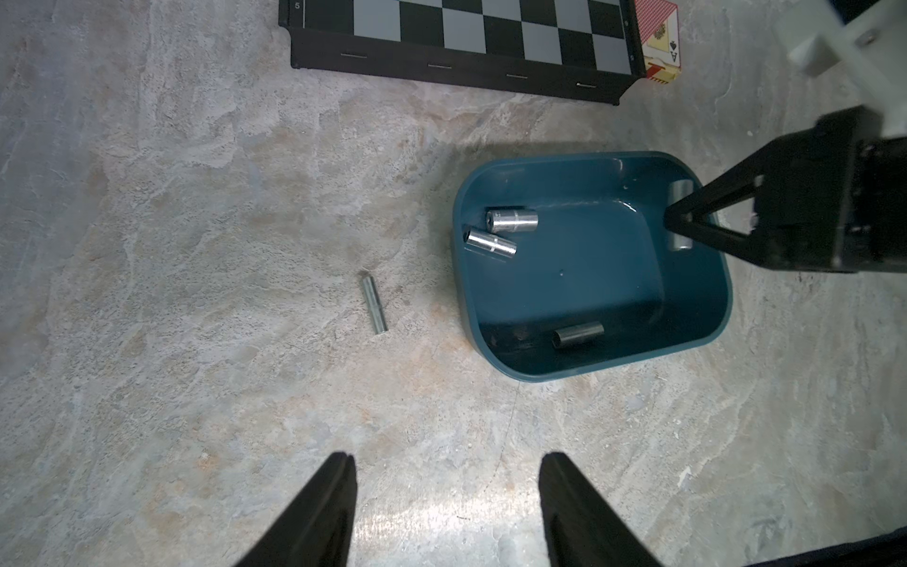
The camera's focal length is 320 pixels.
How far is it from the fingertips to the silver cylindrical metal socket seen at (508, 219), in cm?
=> 23.7 cm in a straight line.
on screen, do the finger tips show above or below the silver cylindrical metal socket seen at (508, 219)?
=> The finger tips appear below the silver cylindrical metal socket seen at (508, 219) in the shot.
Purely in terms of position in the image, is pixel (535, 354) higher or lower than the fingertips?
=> Pixel (535, 354) is higher in the image.
